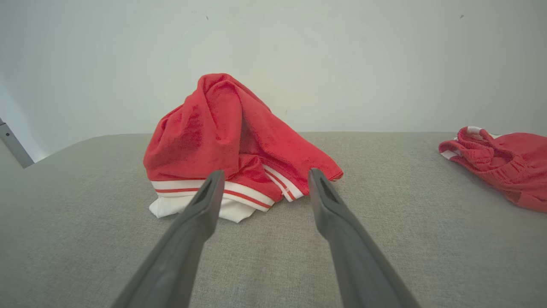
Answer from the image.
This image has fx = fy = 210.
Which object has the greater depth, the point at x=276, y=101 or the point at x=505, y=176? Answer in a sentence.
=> Seen from the camera, of the point at x=276, y=101 and the point at x=505, y=176 the further one is the point at x=276, y=101.
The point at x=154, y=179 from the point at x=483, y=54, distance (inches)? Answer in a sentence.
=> In the real scene, the point at x=154, y=179 and the point at x=483, y=54 are separated by 27.2in, point to point.
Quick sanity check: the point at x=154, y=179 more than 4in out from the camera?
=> yes
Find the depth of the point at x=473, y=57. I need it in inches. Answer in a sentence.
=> The photo places the point at x=473, y=57 at a depth of 17.5in.
